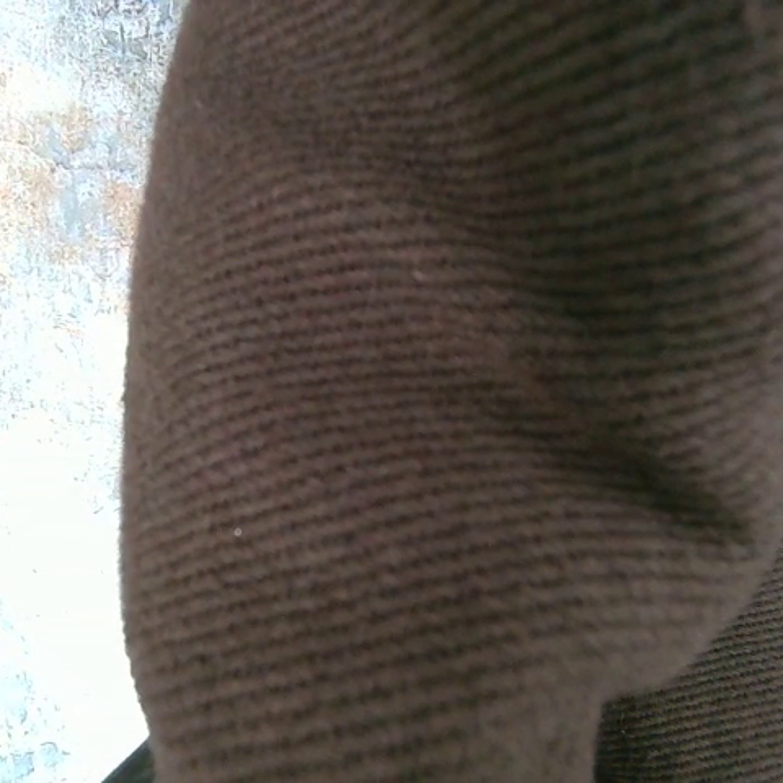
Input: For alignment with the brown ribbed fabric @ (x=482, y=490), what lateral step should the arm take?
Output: right: 10 mm
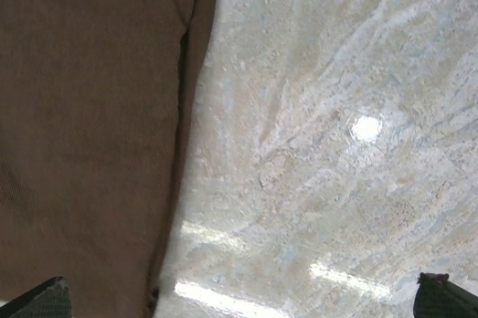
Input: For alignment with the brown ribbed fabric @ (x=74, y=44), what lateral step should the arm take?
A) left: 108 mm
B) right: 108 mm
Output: A
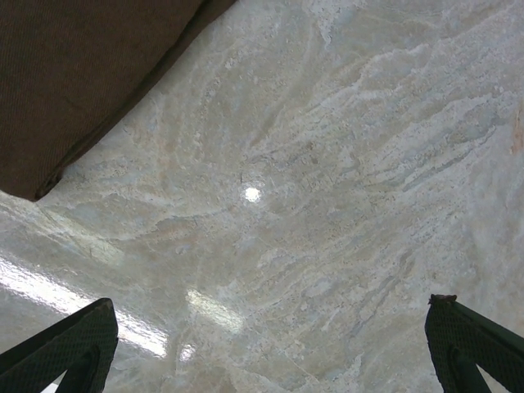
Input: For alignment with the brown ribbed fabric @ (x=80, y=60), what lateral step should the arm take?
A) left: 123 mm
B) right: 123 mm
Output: A
